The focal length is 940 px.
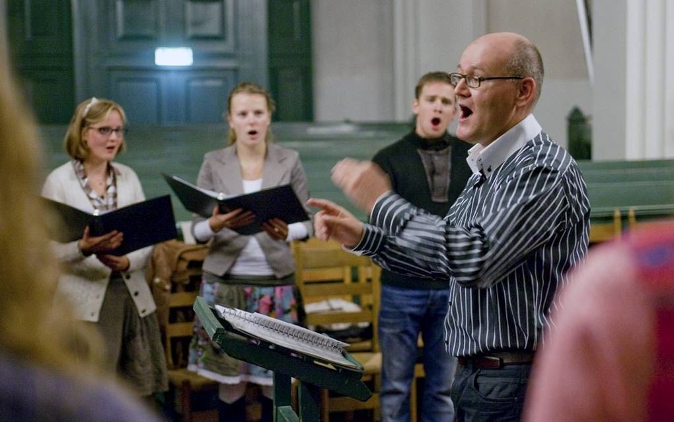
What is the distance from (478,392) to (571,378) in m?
1.58

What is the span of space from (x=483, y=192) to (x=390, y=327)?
1662 mm

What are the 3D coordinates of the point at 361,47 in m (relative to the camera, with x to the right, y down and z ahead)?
(0.26, -1.78, 10.31)

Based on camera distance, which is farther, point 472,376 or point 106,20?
point 106,20

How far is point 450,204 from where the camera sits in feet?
12.7

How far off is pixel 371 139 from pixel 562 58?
2563 millimetres

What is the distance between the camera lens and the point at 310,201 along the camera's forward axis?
7.44 feet

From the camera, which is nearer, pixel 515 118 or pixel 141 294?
pixel 515 118

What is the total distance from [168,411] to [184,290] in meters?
0.63

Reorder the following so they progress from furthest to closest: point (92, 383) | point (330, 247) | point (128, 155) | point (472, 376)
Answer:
point (128, 155), point (330, 247), point (472, 376), point (92, 383)

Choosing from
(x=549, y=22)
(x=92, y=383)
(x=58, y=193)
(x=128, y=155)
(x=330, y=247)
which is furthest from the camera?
(x=549, y=22)

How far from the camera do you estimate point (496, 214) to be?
2119mm

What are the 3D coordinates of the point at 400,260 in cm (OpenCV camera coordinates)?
(15, 12, 218)

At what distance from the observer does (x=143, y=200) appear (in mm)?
3697

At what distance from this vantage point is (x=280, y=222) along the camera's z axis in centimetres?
372

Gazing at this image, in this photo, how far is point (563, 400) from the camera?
27.3 inches

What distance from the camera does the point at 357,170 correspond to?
86.6 inches

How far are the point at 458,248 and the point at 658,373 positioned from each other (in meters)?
1.45

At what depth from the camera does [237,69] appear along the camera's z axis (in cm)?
987

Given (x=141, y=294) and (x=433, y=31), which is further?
(x=433, y=31)

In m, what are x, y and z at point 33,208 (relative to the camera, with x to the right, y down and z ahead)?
(-0.22, 0.00, 0.69)

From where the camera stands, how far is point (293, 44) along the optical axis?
10062 millimetres

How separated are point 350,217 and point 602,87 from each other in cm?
513
